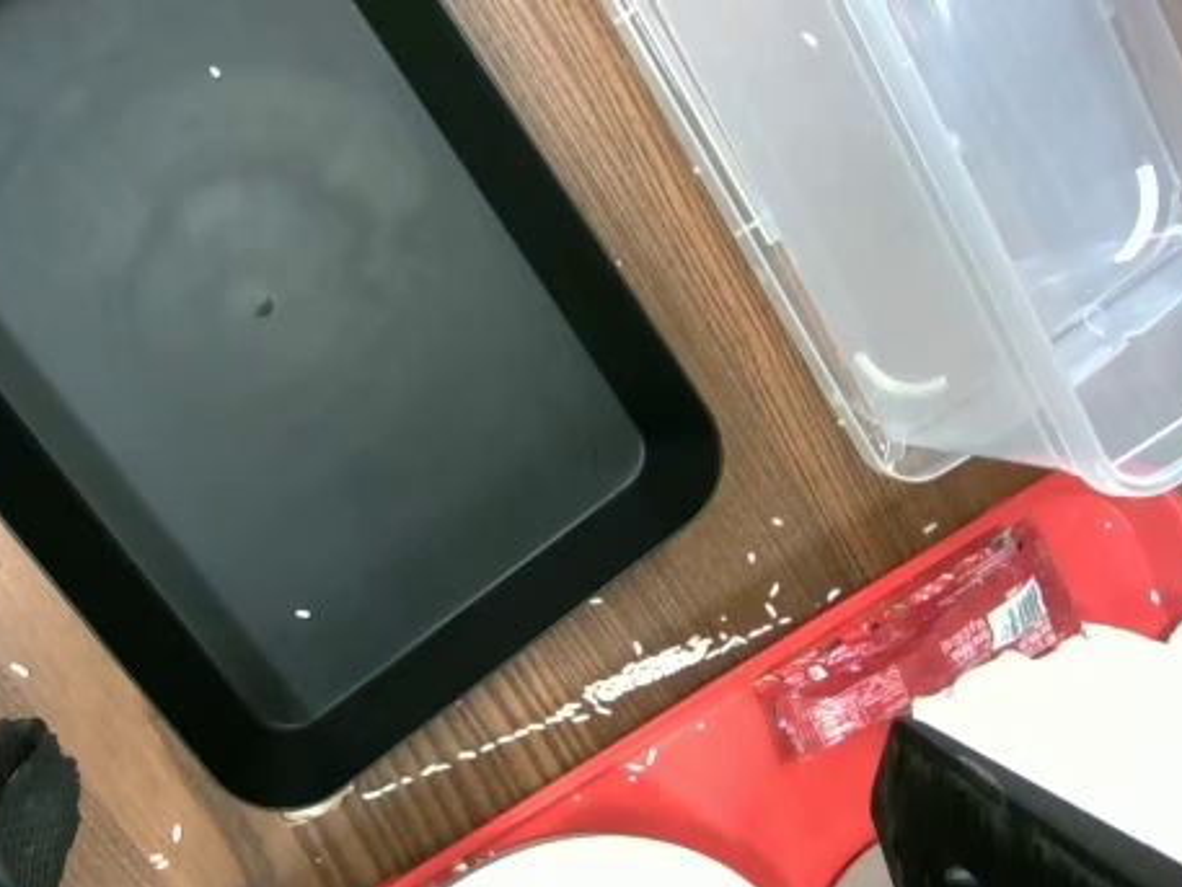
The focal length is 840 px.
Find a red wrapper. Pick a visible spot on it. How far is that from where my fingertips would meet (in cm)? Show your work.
Where the fingertips would meet: pixel (467, 764), depth ≈ 9.5 cm
Red wrapper: pixel (986, 606), depth ≈ 32.0 cm
Forward = object depth − fingertip depth = 32.0 − 9.5 = 22.5 cm
Right of the fingertips ≈ 19.7 cm
Down from the fingertips ≈ 2.0 cm
Total distance = √(forward² + right² + down²) = √(22.5² + 19.7² + 2.0²) = 30.0 cm
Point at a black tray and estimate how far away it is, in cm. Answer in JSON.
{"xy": [190, 236], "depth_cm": 27.5}
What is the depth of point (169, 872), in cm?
28.8
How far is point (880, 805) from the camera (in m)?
0.094
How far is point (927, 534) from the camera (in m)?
0.330
